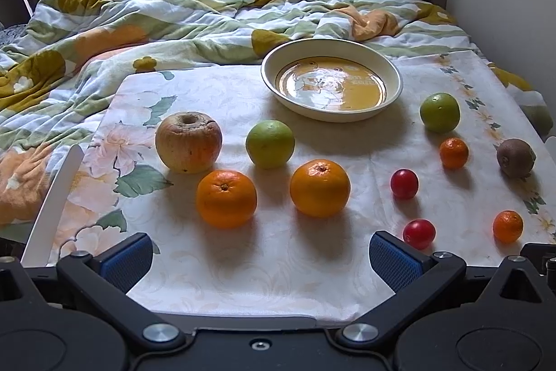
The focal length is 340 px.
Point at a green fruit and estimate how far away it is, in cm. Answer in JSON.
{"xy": [269, 143], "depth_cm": 34.2}
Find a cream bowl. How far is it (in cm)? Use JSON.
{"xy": [302, 49], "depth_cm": 51.0}
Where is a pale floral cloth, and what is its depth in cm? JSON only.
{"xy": [289, 262], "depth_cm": 29.1}
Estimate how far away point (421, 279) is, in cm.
8.0
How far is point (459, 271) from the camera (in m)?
0.08
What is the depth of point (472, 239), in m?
0.29
